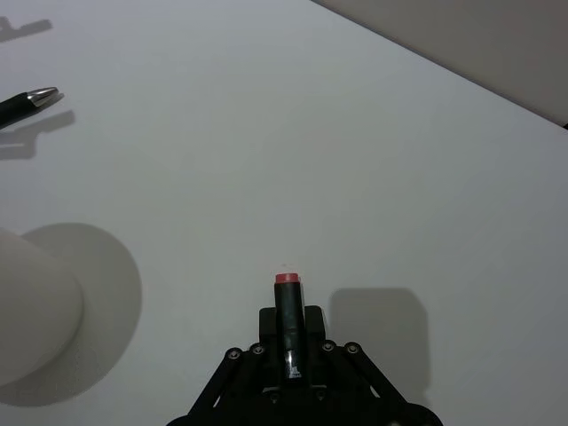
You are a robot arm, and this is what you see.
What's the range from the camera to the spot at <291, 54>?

0.248 m

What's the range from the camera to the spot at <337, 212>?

0.214 m

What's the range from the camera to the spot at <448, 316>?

0.194 m

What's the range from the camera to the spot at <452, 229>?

0.209 m

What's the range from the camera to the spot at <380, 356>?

0.183 m

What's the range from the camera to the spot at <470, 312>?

0.194 m

